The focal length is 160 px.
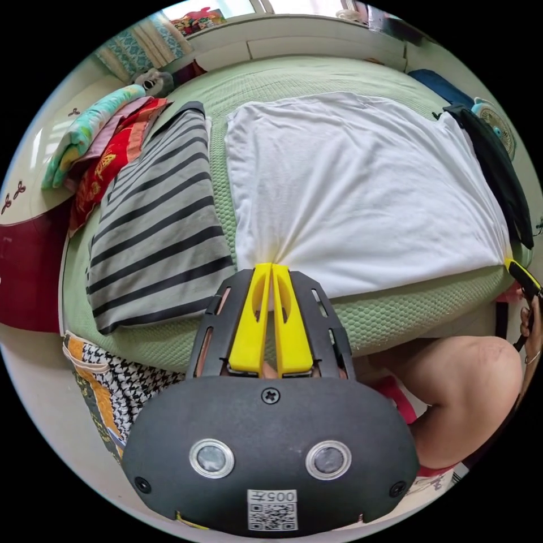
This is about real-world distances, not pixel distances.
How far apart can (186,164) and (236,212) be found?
4.25 inches

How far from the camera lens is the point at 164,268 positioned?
0.19 m

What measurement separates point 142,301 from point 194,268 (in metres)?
0.10

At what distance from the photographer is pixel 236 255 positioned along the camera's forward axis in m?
0.20

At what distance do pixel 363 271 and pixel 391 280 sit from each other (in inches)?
1.59

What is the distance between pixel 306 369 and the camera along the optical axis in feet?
0.20

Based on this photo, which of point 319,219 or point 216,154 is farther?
point 216,154

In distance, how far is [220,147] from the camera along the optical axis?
22.4 centimetres

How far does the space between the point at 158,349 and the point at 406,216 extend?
0.45m

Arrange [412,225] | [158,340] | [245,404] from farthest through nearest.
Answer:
[158,340]
[412,225]
[245,404]

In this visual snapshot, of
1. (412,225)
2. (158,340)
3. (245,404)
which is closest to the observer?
(245,404)

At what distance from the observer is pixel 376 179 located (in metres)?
0.18

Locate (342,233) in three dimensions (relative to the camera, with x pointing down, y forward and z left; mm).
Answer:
(-52, 184, -87)

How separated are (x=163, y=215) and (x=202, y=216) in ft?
0.22

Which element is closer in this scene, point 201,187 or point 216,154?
point 201,187

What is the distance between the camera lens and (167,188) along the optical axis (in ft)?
0.59

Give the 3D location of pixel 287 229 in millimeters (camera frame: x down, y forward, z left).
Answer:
(-57, 192, -17)

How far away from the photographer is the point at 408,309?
0.16 meters

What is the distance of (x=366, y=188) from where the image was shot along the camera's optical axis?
182 mm

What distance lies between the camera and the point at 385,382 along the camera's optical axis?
52.9 centimetres

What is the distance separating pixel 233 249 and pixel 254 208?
6.1 cm

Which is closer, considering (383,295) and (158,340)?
(383,295)

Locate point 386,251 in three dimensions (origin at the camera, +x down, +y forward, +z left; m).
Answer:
(-0.030, 0.171, -0.145)
